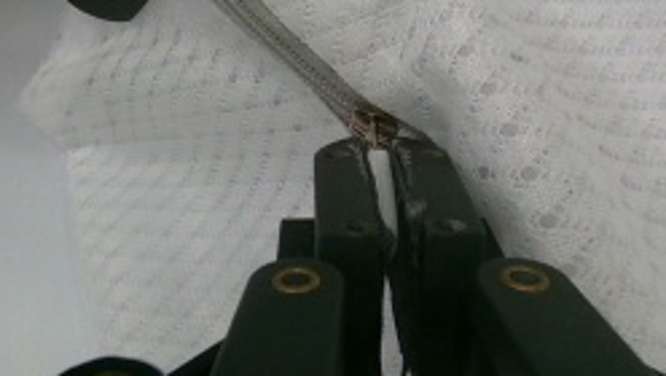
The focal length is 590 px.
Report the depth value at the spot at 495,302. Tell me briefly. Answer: Approximately 7 cm.
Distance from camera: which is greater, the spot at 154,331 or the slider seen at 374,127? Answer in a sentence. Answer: It would be the spot at 154,331.
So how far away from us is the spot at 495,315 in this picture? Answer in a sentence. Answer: That's 7 cm.
